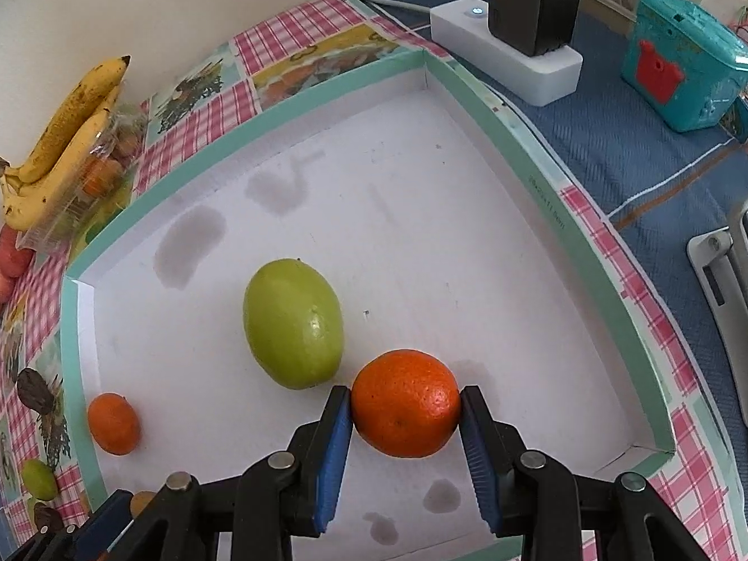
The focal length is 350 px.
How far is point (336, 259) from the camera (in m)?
0.157
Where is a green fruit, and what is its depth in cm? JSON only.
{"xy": [292, 310], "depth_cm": 11.5}
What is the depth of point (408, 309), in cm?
14.6
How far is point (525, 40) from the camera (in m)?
0.145
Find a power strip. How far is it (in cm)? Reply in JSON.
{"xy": [542, 80], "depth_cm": 15.8}
